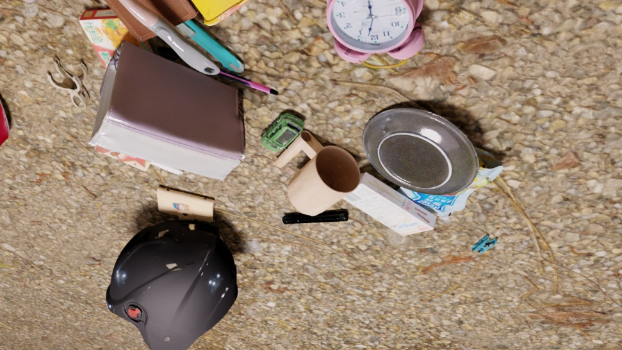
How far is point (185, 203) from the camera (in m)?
1.167
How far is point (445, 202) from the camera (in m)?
0.924
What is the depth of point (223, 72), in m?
0.848
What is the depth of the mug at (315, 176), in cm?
96.6
